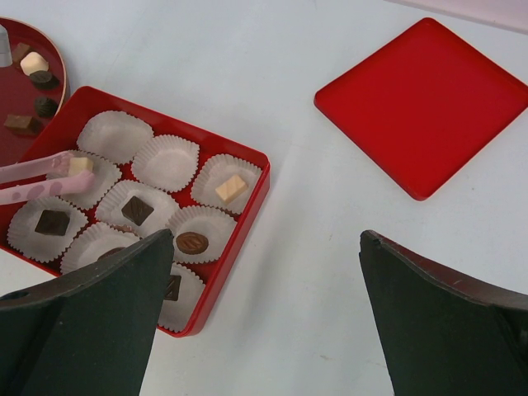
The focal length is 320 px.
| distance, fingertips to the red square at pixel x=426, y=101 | 39.1 centimetres |
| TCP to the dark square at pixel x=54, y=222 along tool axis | 12.5 centimetres |
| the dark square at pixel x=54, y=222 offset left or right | left 23.8 centimetres |
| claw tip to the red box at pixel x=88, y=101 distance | 34.8 centimetres |
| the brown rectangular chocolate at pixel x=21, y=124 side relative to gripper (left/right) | left |
